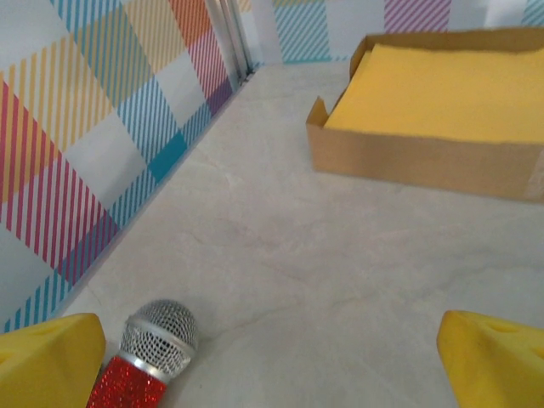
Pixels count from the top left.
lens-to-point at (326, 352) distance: 219 millimeters
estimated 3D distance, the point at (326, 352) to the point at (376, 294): 55 millimeters
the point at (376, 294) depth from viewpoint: 239 millimeters
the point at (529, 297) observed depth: 214 millimeters
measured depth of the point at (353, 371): 207 millimeters
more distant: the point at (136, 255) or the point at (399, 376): the point at (136, 255)
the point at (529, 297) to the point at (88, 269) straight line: 416 millimeters
